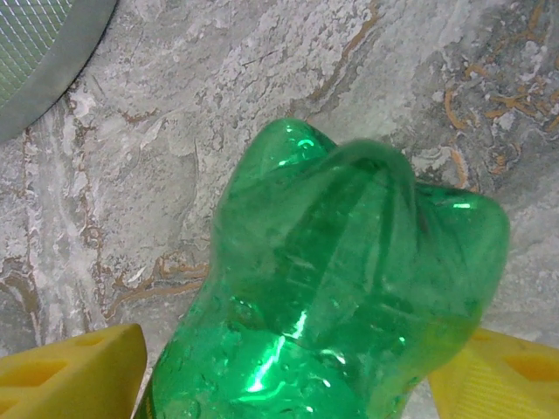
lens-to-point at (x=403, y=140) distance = 4.3 in.
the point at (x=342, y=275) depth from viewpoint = 2.6 in.
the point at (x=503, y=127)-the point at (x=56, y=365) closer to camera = The point at (x=56, y=365).
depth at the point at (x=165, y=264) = 5.3 in.
